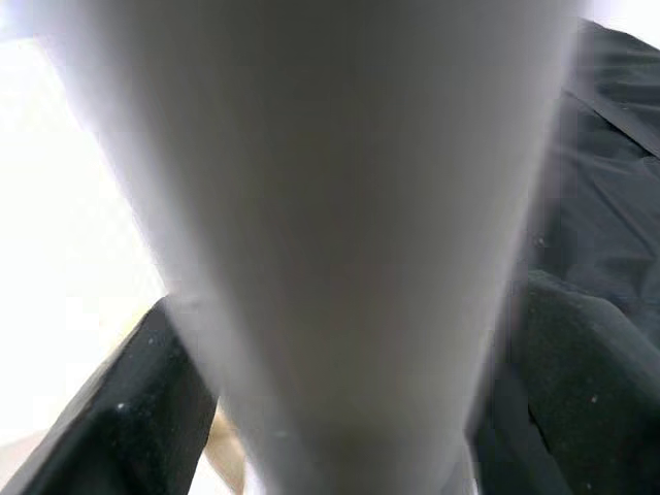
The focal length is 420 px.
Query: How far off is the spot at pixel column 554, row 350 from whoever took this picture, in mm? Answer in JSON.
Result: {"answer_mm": 75}
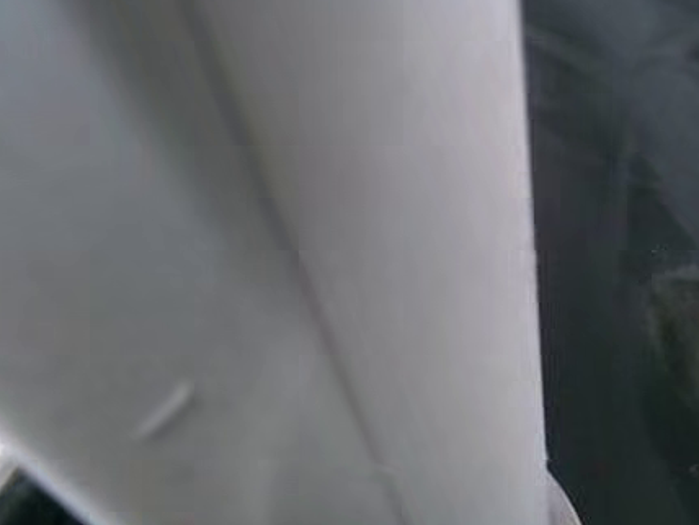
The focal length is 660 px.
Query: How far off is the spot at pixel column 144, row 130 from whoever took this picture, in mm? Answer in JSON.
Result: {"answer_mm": 42}
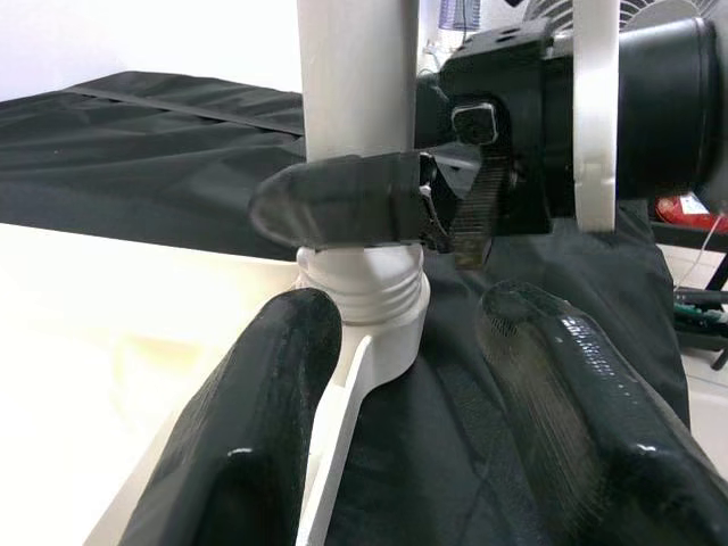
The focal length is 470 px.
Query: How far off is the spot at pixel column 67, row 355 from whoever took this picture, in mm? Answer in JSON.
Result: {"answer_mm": 242}
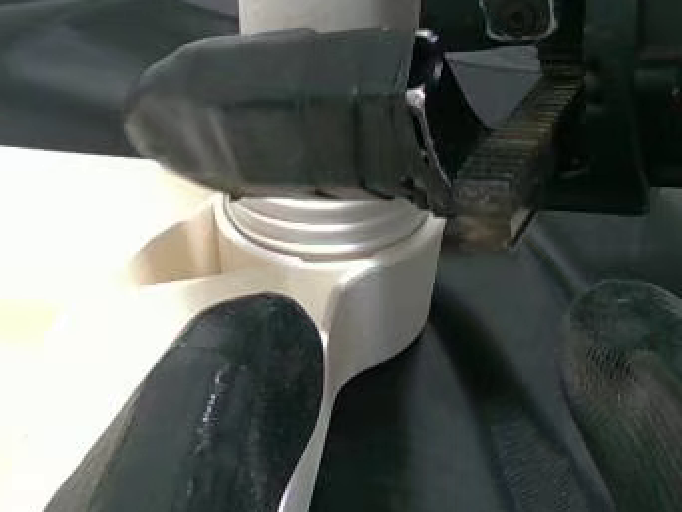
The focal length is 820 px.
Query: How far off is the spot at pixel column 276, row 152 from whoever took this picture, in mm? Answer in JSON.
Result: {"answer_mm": 125}
